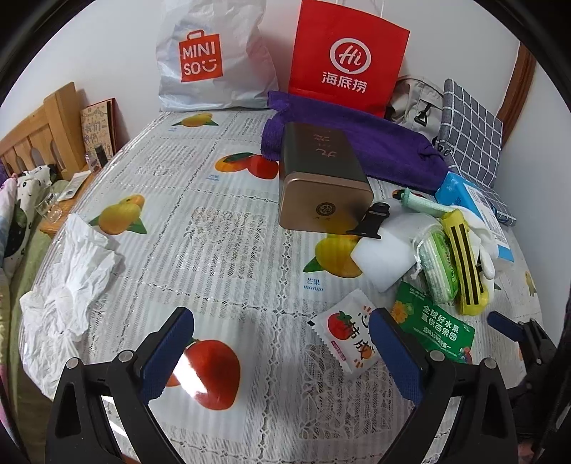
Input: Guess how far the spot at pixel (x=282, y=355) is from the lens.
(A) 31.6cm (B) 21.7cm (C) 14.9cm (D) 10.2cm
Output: C
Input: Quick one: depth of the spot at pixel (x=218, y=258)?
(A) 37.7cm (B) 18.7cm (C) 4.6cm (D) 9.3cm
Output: B
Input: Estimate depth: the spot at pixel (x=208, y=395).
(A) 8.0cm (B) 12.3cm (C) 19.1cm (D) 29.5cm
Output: B
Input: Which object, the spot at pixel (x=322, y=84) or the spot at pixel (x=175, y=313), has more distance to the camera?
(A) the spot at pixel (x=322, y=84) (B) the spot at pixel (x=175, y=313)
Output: A
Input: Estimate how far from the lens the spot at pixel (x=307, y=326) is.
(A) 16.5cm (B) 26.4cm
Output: A
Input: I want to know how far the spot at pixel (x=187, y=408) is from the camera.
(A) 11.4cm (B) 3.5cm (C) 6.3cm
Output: A
